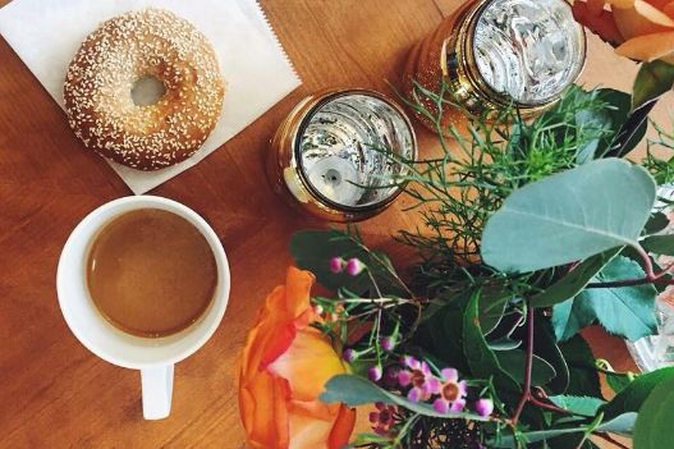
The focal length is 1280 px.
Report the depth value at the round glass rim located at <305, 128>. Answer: 0.707 meters.
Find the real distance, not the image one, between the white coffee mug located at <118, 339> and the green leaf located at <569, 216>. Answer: 0.295 meters.
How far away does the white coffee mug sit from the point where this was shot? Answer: 0.702 meters.
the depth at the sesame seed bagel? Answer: 0.742 meters.
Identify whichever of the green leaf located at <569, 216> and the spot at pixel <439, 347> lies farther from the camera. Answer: The spot at pixel <439, 347>.
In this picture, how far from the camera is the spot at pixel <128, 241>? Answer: 0.730 meters.
